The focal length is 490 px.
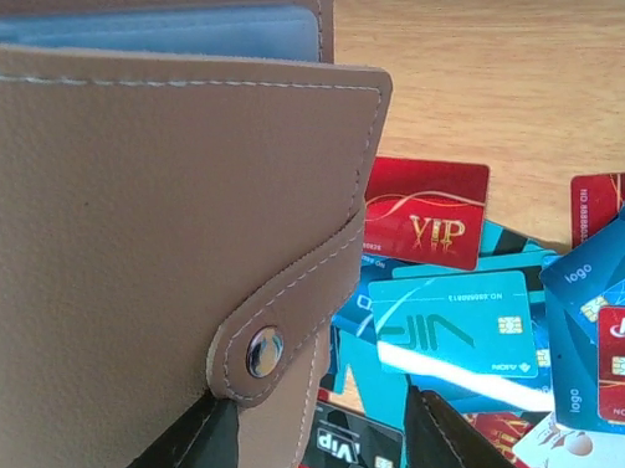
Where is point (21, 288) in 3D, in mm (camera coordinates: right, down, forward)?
(-37, 7, 62)

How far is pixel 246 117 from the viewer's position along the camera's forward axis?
0.241 feet

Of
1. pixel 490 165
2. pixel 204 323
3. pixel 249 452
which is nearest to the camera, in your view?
pixel 204 323

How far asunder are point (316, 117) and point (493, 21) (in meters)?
0.187

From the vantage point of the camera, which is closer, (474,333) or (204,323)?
(204,323)

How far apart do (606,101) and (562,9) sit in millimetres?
45

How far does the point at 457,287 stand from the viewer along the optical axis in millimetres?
252

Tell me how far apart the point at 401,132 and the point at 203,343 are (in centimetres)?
20.2

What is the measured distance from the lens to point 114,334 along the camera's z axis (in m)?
0.073

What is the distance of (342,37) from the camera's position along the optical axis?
0.269 metres

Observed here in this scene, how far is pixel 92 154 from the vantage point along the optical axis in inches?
2.39

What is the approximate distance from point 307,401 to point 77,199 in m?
0.083

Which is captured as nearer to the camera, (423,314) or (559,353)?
(559,353)

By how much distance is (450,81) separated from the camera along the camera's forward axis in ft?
0.799

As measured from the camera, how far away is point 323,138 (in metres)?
0.086

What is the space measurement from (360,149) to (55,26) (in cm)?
5.5

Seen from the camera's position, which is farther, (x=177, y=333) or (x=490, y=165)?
(x=490, y=165)

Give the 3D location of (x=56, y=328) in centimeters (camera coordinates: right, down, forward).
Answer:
(-3.5, 1.3, 6.6)

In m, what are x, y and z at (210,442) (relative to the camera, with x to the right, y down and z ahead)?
(-0.016, 0.033, 0.076)

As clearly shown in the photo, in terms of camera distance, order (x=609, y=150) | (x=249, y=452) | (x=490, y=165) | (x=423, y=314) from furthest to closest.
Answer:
(x=423, y=314), (x=490, y=165), (x=609, y=150), (x=249, y=452)

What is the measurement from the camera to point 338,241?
102mm

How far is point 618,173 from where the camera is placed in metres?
0.213

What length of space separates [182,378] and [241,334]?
13 millimetres
